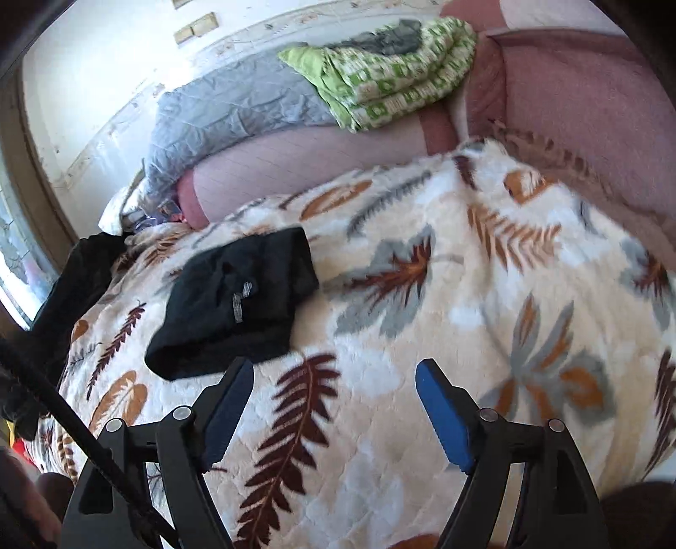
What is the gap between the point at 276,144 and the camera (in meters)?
0.55

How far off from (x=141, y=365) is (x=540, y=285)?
483mm

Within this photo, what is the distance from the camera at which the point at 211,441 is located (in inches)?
2.50

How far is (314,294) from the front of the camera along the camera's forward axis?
283 mm

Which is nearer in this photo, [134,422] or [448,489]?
[448,489]

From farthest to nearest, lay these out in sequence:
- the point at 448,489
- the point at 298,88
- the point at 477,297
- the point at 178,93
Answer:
the point at 178,93
the point at 298,88
the point at 477,297
the point at 448,489

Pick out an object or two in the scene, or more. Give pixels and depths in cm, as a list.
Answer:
- green patterned blanket (397, 72): 37.6 cm
- grey cushion (237, 110): 48.2 cm

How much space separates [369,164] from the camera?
0.57 meters

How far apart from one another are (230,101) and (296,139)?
211 millimetres

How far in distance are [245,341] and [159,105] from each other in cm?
88.9

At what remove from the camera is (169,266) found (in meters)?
0.49

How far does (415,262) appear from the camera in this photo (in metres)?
0.27

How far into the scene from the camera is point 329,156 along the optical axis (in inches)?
22.04

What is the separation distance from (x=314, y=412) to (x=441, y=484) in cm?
10.6

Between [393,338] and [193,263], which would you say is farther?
[193,263]

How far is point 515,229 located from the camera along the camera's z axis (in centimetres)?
25.9

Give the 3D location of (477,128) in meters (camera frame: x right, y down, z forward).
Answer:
(0.370, -0.418, 0.496)

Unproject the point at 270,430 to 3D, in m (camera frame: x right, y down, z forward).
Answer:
(-0.049, 0.108, 0.175)
